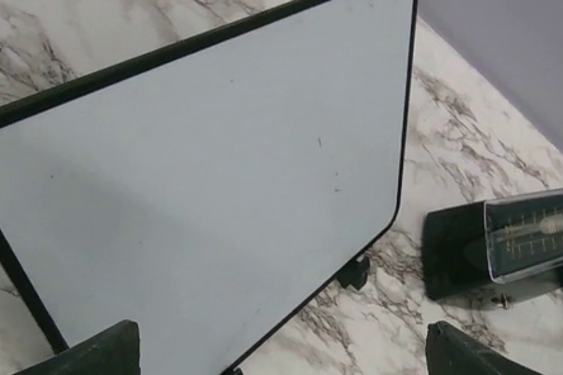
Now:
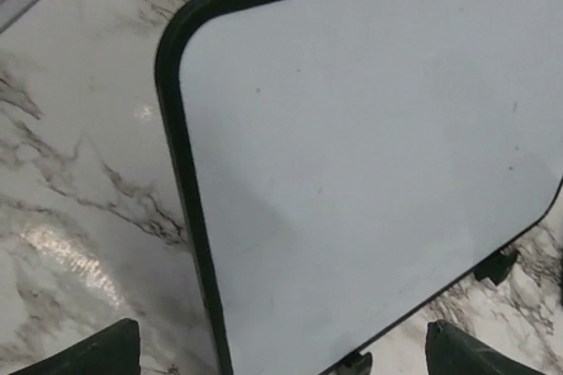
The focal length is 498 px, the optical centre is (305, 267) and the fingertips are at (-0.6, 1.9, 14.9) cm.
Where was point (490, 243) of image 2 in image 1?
[341, 254]
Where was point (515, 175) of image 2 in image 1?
[344, 195]
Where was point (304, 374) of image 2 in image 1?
out of view
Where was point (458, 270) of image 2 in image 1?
[316, 282]
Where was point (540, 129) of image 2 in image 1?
[355, 155]
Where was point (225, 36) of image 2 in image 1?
[6, 143]
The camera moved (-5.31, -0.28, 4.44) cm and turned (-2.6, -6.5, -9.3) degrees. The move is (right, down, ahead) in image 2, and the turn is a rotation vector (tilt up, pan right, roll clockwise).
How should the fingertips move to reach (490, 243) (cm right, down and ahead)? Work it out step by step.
Match in image 1: (341, 254)
Lens distortion: small
Corrected for the turn = (341, 254) rotated by (2.6, 6.5, 9.3) degrees = (402, 242)
Shift in x = 402 - 490 = -88 px
Pixels from centre = 402 - 305 = 97 px
Depth = (focal length * move right - pixels from centre * move ahead) / shift = (498 * (-5.31) - 97 * 4.44) / (-88) = (-2644.38 - 430.68) / (-88) = -3075.06 / (-88) = 34.9 cm
Right of the camera = (x - centre x) * depth / focal length = (490 - 305) * 34.9 / 498 = 13.0 cm
Down from the camera = (y - centre y) * depth / focal length = (243 - 267) * 34.9 / 498 = -1.7 cm
From the fingertips = (right, down, depth) - fingertips = (13.0, -1.7, 34.9) - (-0.6, 1.9, 14.9) = (13.6, -3.6, 20.0) cm
Would closing now pinch that exact spot? no
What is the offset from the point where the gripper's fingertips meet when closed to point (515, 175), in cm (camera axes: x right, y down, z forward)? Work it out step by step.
Match in image 1: (344, 195)
Lens distortion: small
Corrected for the turn = (344, 195) rotated by (2.6, 6.5, 9.3) degrees = (415, 183)
Shift in x = 415 - 515 = -100 px
Pixels from centre = 415 - 305 = 110 px
Depth = (focal length * move right - pixels from centre * move ahead) / shift = (498 * (-5.31) - 110 * 4.44) / (-100) = (-2644.38 - 488.4) / (-100) = -3132.78 / (-100) = 31.3 cm
Right of the camera = (x - centre x) * depth / focal length = (515 - 305) * 31.3 / 498 = 13.2 cm
Down from the camera = (y - centre y) * depth / focal length = (175 - 267) * 31.3 / 498 = -5.8 cm
From the fingertips = (right, down, depth) - fingertips = (13.2, -5.8, 31.3) - (-0.6, 1.9, 14.9) = (13.8, -7.7, 16.4) cm
Would closing now pinch that exact spot? no
